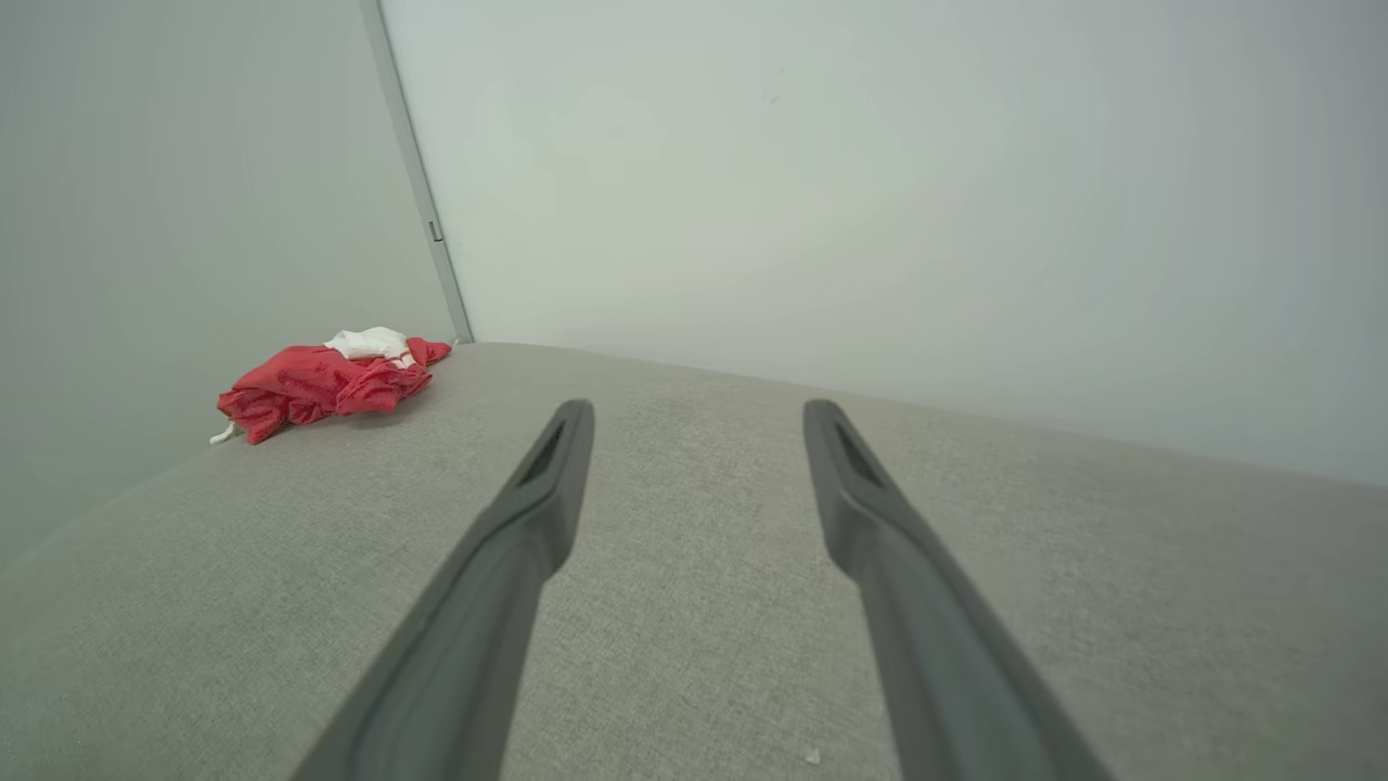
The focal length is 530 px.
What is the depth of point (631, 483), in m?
0.356
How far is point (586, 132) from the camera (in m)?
0.735
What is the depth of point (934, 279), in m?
0.571
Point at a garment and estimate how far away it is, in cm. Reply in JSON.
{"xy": [306, 386], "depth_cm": 46.5}
